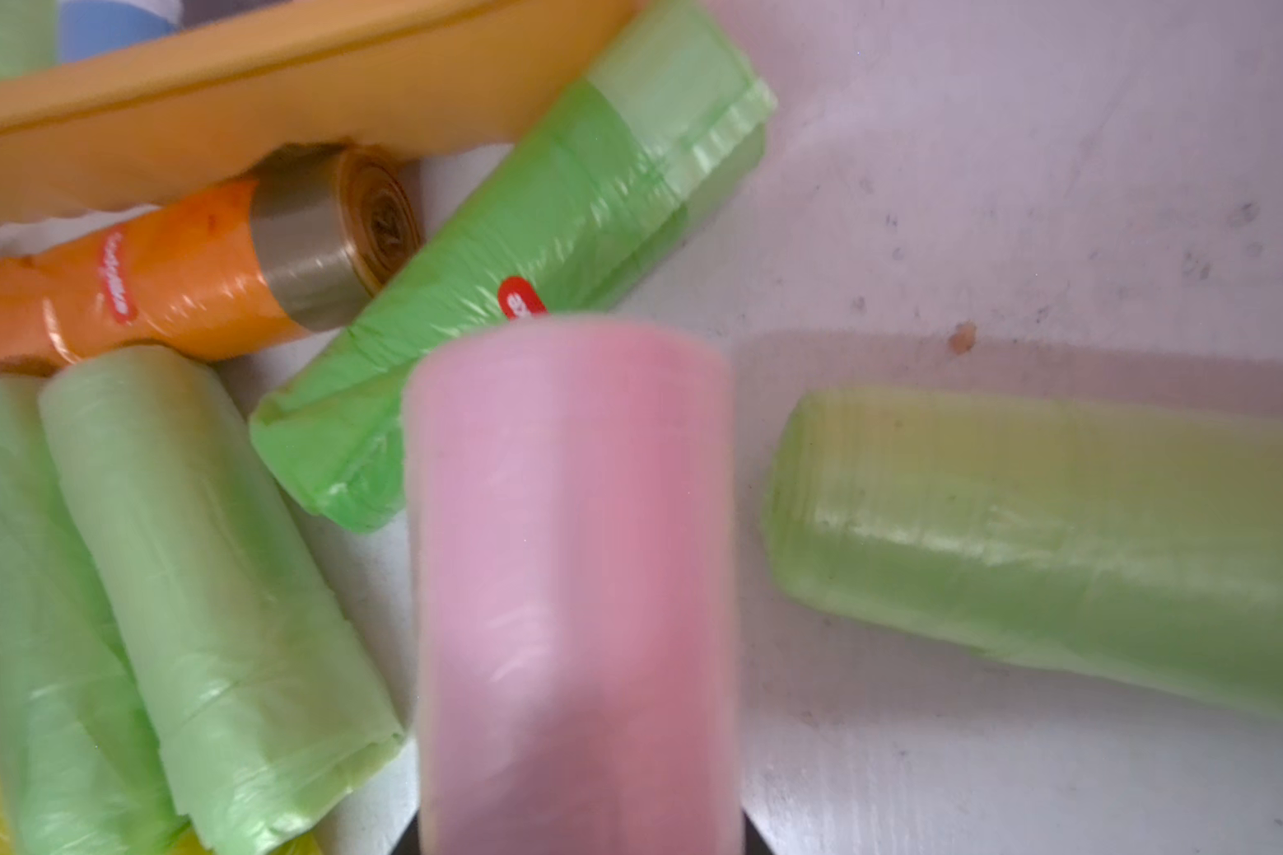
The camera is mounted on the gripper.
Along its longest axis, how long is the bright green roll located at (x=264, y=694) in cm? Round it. A ruler laid along the bright green roll located at (x=264, y=694) would read about 14 cm.
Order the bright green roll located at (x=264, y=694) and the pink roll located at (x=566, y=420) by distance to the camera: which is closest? In the comparison between the bright green roll located at (x=264, y=694) and the pink roll located at (x=566, y=420), the closer to the camera is the pink roll.
